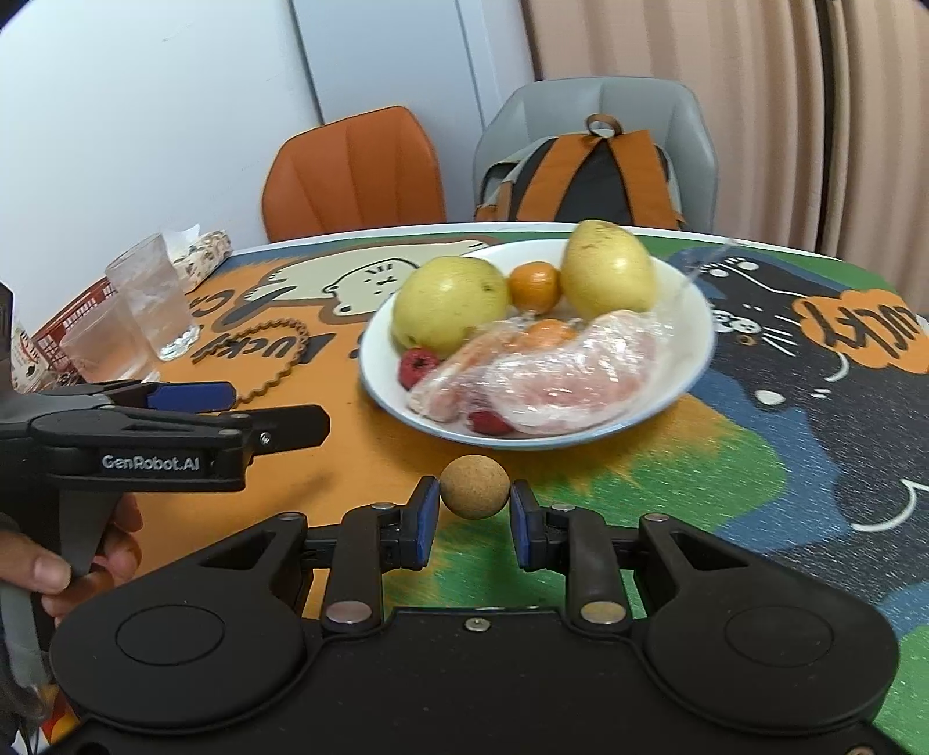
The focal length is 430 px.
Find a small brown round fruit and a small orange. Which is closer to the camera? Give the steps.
Small brown round fruit: pixel (472, 483), depth ~ 14.1 cm
Small orange: pixel (533, 284), depth ~ 27.9 cm
Compare the depths: 14.1 < 27.9
Closer to the camera: small brown round fruit
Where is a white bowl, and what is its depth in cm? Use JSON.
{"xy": [688, 352], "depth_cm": 20.3}
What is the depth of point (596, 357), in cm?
20.0
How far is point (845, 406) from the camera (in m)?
0.190
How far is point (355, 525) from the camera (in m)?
0.087
